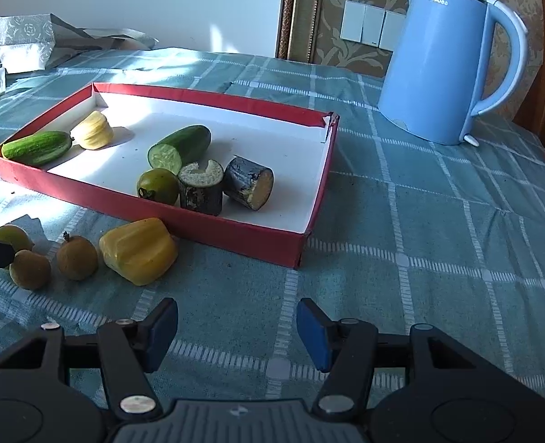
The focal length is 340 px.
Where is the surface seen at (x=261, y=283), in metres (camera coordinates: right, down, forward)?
(-0.007, 0.042, 0.225)

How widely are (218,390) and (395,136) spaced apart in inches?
15.20

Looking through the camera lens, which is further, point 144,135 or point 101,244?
point 144,135

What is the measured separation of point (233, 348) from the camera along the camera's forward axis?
0.188 meters

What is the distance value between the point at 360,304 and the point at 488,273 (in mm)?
142

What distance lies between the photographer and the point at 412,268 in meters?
0.254

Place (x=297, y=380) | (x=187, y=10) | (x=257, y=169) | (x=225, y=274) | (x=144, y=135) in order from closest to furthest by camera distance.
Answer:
(x=297, y=380) < (x=225, y=274) < (x=257, y=169) < (x=144, y=135) < (x=187, y=10)

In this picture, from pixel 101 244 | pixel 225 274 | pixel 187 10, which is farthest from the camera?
pixel 187 10

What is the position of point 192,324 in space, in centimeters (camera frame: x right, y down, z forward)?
(-4.8, 6.3, 19.5)

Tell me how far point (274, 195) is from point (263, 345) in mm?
139

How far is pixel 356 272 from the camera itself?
242mm

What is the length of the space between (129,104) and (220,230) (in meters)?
0.263

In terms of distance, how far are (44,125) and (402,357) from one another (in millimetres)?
403

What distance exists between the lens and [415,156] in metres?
0.393

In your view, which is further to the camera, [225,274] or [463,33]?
[463,33]

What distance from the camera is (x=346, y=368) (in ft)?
0.240

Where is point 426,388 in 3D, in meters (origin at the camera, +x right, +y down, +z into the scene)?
(0.032, 0.033, 0.058)

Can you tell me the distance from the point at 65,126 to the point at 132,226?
0.782ft

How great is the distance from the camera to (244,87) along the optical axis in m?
0.475

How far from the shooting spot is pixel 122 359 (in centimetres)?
6.9

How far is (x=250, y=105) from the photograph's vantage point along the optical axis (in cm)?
36.1

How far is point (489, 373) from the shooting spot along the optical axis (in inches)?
2.31

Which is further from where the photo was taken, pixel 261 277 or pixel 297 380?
pixel 261 277
